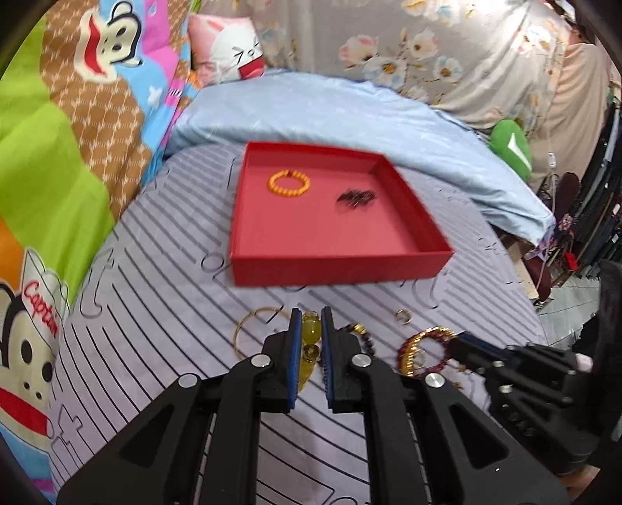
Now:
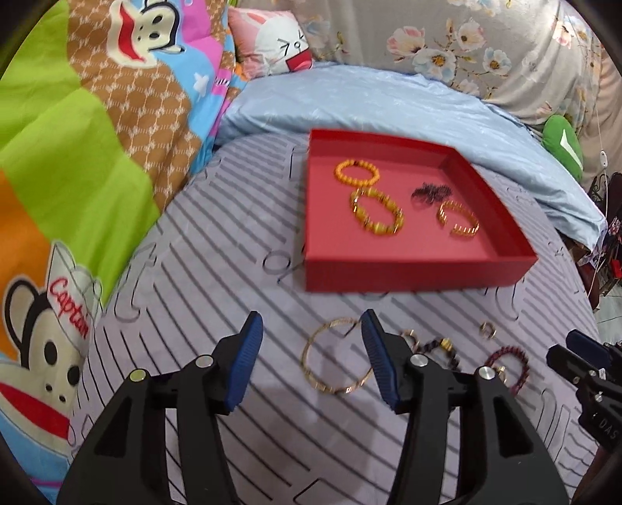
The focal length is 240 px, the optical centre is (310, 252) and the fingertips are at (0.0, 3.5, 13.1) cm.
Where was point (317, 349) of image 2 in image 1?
[245, 333]
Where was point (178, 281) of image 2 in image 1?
[132, 280]
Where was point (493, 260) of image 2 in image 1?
[410, 255]
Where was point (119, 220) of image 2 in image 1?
[81, 228]
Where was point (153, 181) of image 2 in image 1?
[109, 191]
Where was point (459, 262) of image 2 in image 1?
[375, 258]
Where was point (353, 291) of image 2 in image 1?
[275, 284]
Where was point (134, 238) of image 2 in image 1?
[94, 245]
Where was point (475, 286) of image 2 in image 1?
[391, 279]
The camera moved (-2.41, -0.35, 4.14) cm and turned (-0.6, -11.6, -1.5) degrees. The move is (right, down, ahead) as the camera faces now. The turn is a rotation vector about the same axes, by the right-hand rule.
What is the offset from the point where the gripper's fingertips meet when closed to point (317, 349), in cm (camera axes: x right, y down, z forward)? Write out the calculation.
In image 1: (245, 333)
Lens distortion: too large to triangulate
Depth by eye ≈ 17.2 cm
Right of the camera ≈ 0.5 cm
Down from the camera ≈ 7.4 cm
Offset = (right, down, depth) − fingertips = (0.5, 7.4, 17.2) − (0.0, 3.5, 13.1) = (0.5, 3.9, 4.1) cm
Is that point where the fingertips would close? no
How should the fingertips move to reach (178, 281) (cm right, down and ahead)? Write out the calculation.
In image 1: (132, 280)
Lens distortion: too large to triangulate
Depth by eye ≈ 20.4 cm
Right of the camera ≈ -12.7 cm
Down from the camera ≈ 2.7 cm
Offset = (right, down, depth) − fingertips = (-12.7, 2.7, 20.4) − (0.0, 3.5, 13.1) = (-12.7, -0.8, 7.3) cm
Is that point where the fingertips would close? no
